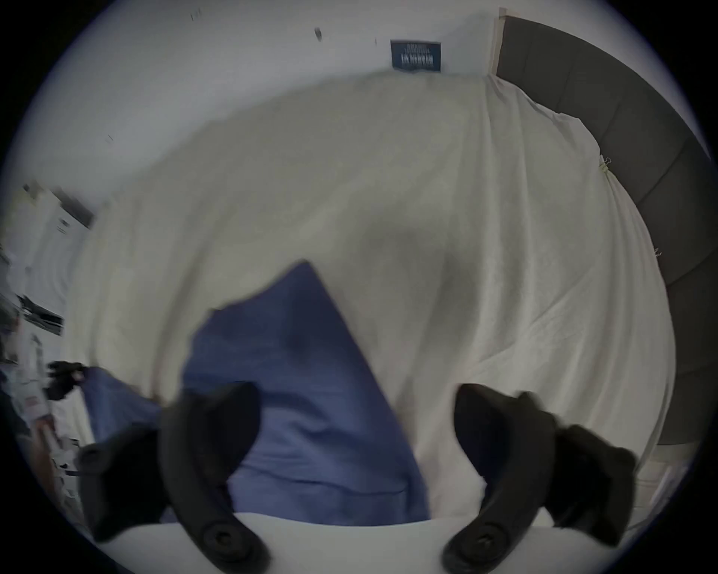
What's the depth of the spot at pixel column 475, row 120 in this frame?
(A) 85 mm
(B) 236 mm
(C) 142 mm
(B) 236 mm
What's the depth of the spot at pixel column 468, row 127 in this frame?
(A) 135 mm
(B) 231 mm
(B) 231 mm
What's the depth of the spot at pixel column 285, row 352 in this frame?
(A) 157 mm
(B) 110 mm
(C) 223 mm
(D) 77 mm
(A) 157 mm
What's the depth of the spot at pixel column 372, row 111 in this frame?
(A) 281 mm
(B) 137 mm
(A) 281 mm
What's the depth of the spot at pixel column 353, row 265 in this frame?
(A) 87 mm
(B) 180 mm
(B) 180 mm
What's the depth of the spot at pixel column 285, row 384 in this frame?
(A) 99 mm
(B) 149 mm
(B) 149 mm
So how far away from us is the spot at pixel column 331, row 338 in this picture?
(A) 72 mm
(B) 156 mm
(B) 156 mm
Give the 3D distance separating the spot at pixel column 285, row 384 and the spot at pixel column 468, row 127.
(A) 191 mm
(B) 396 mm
(B) 396 mm
